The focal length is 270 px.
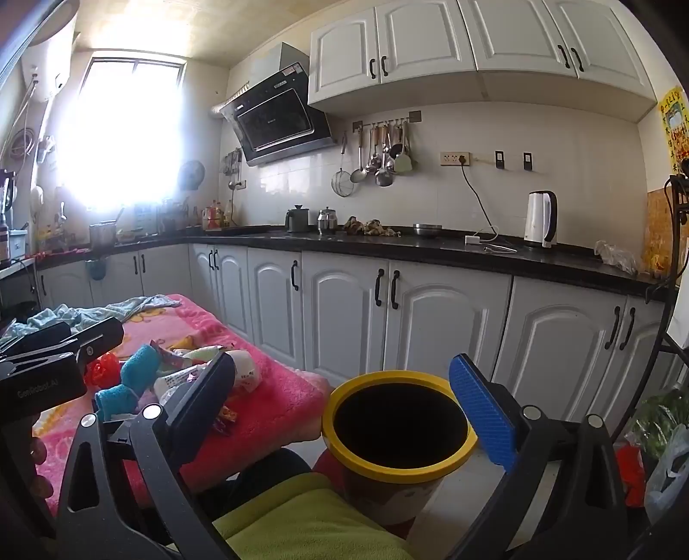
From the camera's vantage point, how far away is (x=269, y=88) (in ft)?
4.270

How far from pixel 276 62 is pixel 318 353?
183.3cm

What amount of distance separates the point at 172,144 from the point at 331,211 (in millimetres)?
1901

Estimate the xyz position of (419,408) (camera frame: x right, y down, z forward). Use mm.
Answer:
(162, 264, 497)

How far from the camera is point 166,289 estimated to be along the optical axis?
64.94 inches

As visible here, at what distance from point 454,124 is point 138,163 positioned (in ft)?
8.084

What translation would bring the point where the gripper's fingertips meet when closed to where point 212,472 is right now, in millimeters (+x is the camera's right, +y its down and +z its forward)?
(-157, 191, 98)

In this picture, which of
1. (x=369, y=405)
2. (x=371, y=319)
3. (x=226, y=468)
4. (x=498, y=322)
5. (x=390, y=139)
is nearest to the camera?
(x=226, y=468)

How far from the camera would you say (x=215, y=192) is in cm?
234.5

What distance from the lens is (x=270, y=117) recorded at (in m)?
1.515

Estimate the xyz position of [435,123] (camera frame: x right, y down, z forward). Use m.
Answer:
(0.488, -0.836, 1.141)

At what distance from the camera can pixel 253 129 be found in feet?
5.483

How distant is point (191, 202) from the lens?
2.156 metres

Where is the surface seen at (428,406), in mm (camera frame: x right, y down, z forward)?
(178, 256, 484)

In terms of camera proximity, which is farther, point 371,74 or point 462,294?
point 371,74

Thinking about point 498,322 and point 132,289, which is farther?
point 132,289

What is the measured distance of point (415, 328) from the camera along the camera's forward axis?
2.724 feet

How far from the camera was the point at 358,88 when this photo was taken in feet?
3.347

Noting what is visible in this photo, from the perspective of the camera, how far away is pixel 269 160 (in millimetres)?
1851

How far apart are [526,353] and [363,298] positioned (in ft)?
1.915

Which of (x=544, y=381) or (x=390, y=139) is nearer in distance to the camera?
(x=544, y=381)

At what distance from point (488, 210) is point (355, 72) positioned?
94.5 centimetres

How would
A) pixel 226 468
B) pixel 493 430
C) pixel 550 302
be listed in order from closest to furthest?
pixel 493 430 < pixel 226 468 < pixel 550 302

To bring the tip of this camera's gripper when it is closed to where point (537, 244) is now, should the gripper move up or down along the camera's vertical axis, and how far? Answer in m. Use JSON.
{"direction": "up", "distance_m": 0.190}

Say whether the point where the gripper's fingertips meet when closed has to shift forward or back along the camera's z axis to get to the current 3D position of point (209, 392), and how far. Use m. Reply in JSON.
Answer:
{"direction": "back", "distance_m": 0.042}

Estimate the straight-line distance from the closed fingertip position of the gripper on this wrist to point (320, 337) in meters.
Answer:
0.992

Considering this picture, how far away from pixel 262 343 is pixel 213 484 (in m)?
1.194
